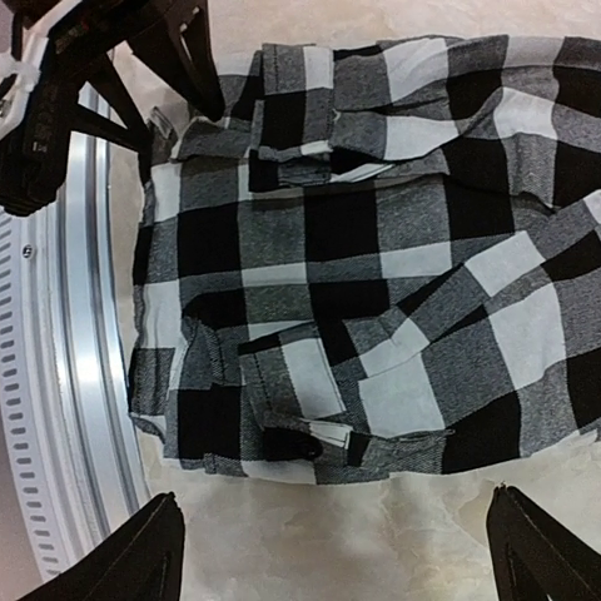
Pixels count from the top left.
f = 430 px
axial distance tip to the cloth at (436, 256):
14.4 centimeters
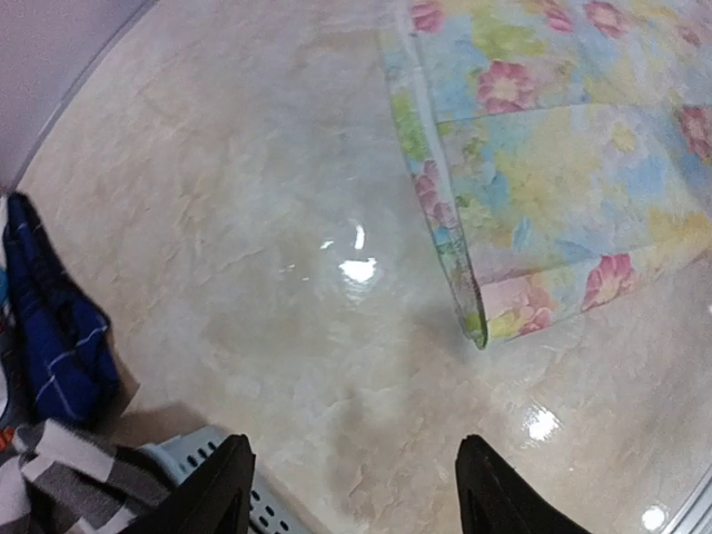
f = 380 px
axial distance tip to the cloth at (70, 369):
9.7 centimeters
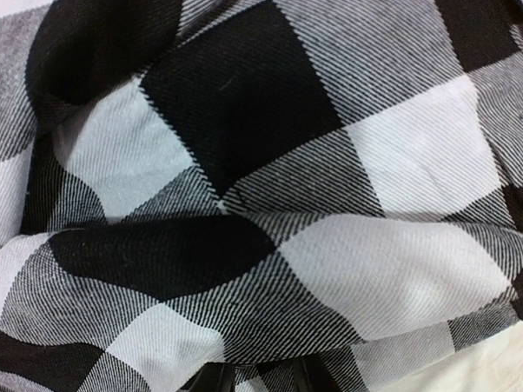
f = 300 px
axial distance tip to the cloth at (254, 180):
1.2 centimeters
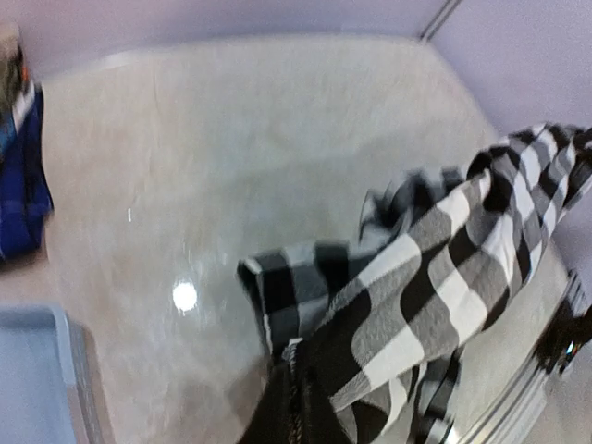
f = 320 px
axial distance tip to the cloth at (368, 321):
3.8 centimeters
